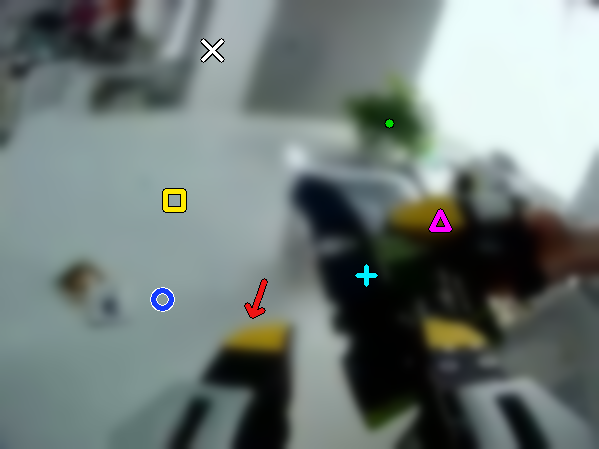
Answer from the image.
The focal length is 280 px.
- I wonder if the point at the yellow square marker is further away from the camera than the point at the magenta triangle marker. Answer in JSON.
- {"value": true}
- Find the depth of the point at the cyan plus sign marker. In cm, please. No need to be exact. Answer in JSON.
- {"value_cm": 14}
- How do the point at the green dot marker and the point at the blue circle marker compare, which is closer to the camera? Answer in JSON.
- {"value": "point at the blue circle marker"}
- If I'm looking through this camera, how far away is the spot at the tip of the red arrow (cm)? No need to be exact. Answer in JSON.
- {"value_cm": 33}
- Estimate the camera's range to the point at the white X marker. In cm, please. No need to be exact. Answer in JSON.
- {"value_cm": 235}
